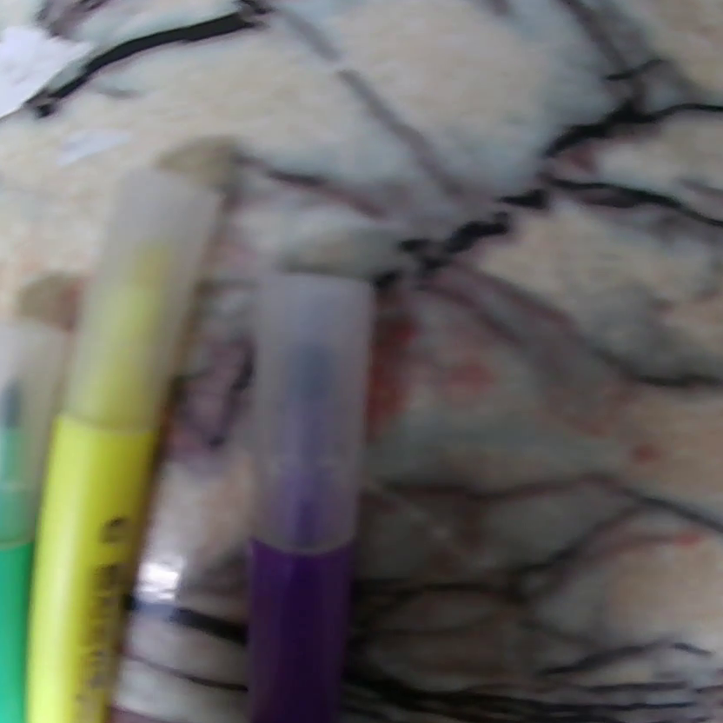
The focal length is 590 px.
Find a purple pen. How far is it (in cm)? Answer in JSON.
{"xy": [315, 321], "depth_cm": 6.9}
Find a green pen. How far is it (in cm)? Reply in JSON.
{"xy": [17, 364], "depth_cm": 8.3}
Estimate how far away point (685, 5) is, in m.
0.067
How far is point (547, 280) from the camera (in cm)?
8.0
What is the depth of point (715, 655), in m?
0.090
